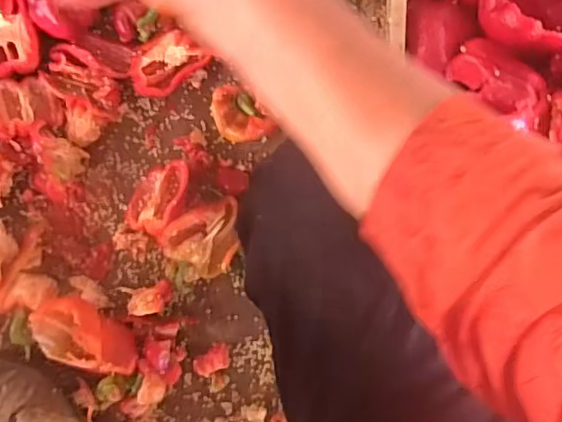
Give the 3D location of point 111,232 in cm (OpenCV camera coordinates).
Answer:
(-22.4, 2.8, 79.7)

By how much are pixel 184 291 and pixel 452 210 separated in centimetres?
58.0

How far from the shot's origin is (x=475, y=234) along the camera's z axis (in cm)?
24.4

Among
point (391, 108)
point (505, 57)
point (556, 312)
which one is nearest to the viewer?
point (556, 312)

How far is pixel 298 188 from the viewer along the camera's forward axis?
323 millimetres

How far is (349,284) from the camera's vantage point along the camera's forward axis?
0.324m

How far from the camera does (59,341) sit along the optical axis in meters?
0.754

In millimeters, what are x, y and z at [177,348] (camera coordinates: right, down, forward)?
(-133, 179, 779)

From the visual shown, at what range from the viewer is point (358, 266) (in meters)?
0.319

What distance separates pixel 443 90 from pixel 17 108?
0.703m

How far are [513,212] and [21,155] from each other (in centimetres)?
71.3

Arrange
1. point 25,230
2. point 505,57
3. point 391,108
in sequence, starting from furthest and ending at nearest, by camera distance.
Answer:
point 25,230, point 505,57, point 391,108

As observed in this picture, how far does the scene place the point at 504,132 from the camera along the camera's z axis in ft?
0.821

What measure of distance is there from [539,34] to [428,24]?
10.3 cm

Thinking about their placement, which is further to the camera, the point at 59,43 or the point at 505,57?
the point at 59,43

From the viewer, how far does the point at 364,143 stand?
269mm

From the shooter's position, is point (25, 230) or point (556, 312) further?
point (25, 230)

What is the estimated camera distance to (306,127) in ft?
0.930

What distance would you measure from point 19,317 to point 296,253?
541mm

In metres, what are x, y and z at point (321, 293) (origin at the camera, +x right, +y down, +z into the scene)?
(0.024, 0.046, 0.331)

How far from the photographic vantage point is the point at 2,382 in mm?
746

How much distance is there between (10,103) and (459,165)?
28.59 inches

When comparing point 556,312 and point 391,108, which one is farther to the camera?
point 391,108
